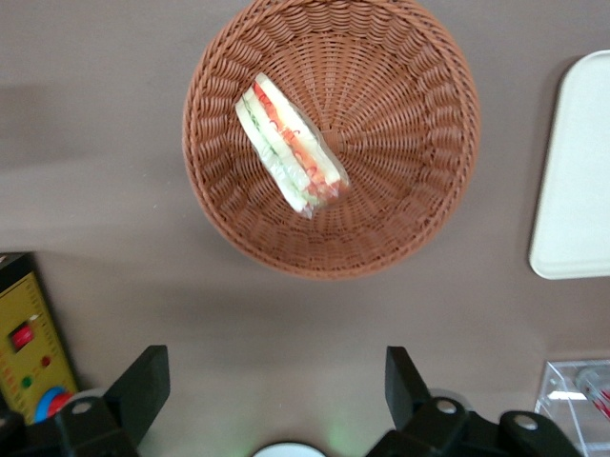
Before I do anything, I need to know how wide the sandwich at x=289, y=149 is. 5.6 centimeters
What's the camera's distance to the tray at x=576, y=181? 43.3 centimeters
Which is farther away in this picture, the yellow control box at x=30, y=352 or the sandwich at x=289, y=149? the yellow control box
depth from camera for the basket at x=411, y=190 42.4 centimeters
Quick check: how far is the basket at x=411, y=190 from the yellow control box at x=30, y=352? 50.1 centimeters
